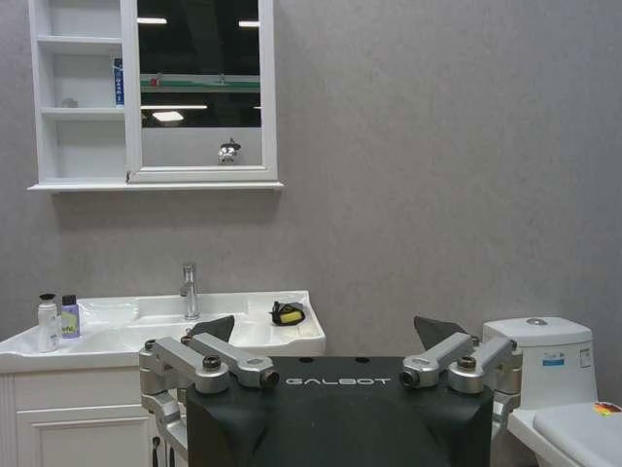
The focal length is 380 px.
1. Would the spot at pixel (375, 98) be more than 220 cm from the camera in this shot? Yes or no?
No
2. depth of the spot at pixel (553, 436)
Tell me briefly.
It's roughly 109 cm from the lens.
3. Between the spot at pixel (168, 49) and the spot at pixel (389, 285), how much farther out is the latter? Tell me briefly.
21 cm farther.
4. Is the spot at pixel (571, 429) more in the foreground than the spot at pixel (321, 25)? Yes or no?
Yes
5. The spot at pixel (330, 269) closer than 60 cm to the lens? Yes or no?
No
6. How far off is the spot at pixel (571, 429) from the spot at pixel (168, 49)? Tell me briefly.
They're about 168 cm apart.
7. Tell me how far it is between the spot at pixel (375, 98) and the spot at pixel (330, 269). Tell me briefly.
About 63 cm, straight-line.
